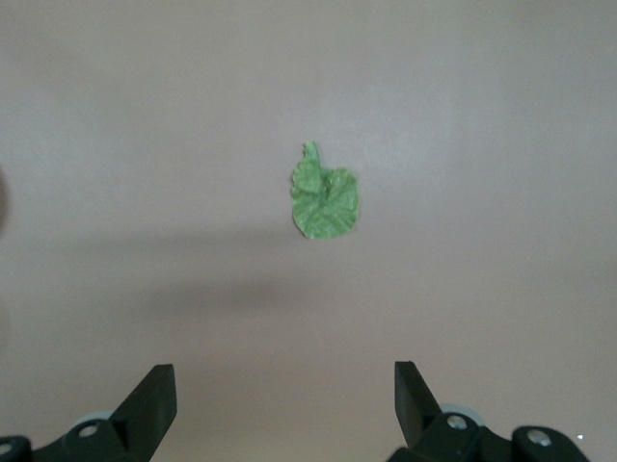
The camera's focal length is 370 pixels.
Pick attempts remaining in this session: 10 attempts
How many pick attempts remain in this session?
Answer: There are 10 attempts remaining in this session.
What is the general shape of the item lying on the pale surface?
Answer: Rounded, with a narrow stem-like end.
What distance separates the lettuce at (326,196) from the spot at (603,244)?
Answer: 43.9 centimetres
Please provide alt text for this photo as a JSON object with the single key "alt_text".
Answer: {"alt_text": "A green leaf-like item on a plain pale surface, with two dark gripper fingers at the bottom of the view."}
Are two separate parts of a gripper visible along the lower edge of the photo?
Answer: Yes, two are visible.
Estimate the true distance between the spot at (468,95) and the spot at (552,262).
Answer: 29.1 centimetres
